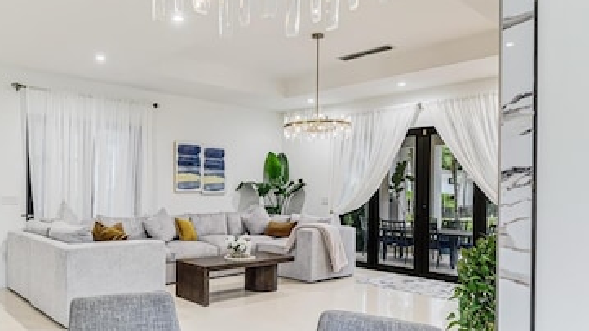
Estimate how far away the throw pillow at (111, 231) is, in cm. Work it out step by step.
Opposite edges: (91, 232), (126, 233)
Physical size ≈ 35.3 cm
Size in the image = √((126 - 91)² + (233 - 232)²) = 35 px
Focal length ≈ 480 px
Distance from the camera = focal length × physical size / size in the image = 480 × 35.3 / 35 = 484.1 cm
